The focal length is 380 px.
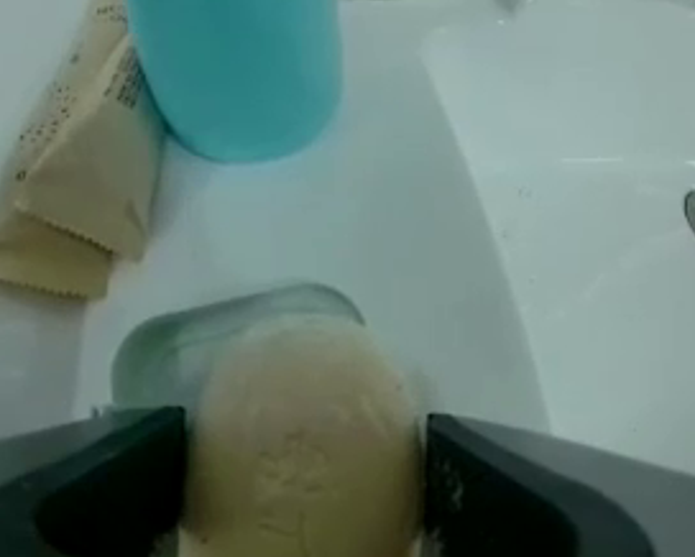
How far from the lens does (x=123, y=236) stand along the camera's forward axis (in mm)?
125

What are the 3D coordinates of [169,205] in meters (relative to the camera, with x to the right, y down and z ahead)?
(-0.069, -0.028, 0.139)

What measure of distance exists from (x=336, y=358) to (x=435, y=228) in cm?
7.5

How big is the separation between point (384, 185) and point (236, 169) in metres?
0.060

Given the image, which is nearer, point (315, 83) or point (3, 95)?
point (315, 83)

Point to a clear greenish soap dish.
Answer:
[233,328]

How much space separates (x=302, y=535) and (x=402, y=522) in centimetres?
2.3

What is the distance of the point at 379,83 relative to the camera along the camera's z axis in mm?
171

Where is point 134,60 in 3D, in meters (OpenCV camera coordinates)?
(-0.086, -0.088, 0.128)

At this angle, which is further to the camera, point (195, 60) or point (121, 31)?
point (121, 31)

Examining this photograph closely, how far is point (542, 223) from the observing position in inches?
9.51

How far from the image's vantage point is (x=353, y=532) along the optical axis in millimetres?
75

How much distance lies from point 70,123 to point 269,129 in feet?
0.255

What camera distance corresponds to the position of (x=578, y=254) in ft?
0.789

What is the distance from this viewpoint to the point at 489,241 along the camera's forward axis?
143mm

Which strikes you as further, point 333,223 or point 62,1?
point 62,1

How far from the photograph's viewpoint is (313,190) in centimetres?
14.6

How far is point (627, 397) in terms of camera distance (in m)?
0.224
